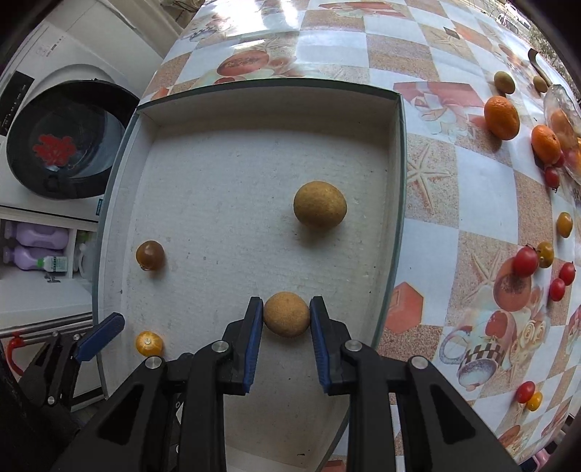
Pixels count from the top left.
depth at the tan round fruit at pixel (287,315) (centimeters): 10.9
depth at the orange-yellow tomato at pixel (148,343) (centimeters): 13.8
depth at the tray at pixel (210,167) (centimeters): 14.9
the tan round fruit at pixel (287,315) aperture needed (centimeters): 2.6
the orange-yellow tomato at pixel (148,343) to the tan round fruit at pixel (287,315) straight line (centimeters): 11.7
